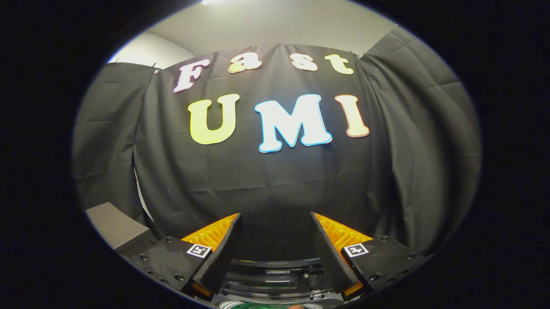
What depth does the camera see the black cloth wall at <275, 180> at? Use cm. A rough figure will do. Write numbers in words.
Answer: sixty-six centimetres
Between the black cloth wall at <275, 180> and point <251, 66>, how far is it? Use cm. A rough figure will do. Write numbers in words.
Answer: eighty-four centimetres
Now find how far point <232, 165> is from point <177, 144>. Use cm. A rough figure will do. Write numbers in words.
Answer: thirty-eight centimetres
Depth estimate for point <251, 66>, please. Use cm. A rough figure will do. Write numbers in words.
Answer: seventy-two centimetres
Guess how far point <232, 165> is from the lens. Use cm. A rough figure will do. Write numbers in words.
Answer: sixty-seven centimetres
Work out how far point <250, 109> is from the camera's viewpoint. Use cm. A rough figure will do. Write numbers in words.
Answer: seventy centimetres
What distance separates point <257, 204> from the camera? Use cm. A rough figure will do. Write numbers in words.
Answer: sixty-six centimetres
